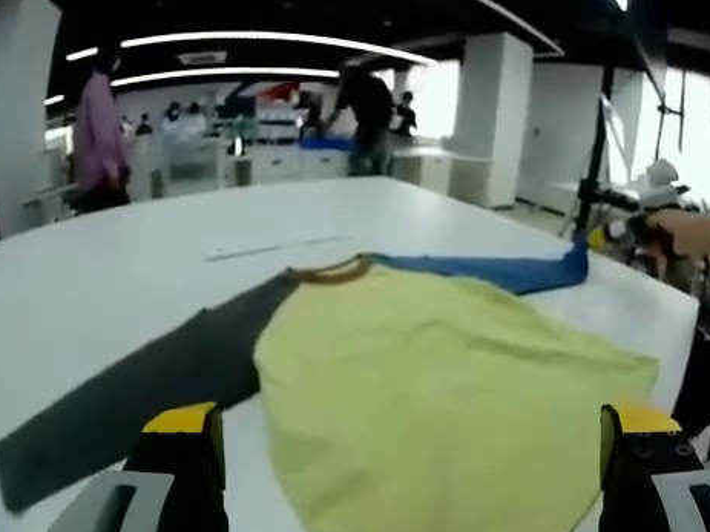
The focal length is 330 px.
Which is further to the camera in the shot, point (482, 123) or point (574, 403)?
point (482, 123)

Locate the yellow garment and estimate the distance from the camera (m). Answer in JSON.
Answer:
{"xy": [428, 425], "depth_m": 0.216}

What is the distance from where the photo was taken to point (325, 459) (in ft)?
0.620

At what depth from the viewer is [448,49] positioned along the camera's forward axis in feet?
14.788

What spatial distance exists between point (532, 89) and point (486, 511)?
5.735 m

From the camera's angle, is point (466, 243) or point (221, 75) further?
point (221, 75)

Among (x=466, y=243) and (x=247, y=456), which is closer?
(x=247, y=456)

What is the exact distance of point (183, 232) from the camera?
0.612 meters

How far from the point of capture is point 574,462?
0.165 m

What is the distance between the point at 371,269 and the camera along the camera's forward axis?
455mm

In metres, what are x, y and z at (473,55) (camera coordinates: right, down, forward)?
(1.592, -3.124, 3.836)

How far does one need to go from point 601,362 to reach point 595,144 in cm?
75.1

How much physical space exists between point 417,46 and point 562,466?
19.596ft

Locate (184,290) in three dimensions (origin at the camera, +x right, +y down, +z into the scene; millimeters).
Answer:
(-232, 31, 396)

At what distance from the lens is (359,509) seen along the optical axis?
15.5cm

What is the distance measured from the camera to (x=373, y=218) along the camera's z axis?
71.6 centimetres

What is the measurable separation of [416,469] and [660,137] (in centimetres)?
199.9

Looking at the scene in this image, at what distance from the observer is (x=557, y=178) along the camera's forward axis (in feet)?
13.556
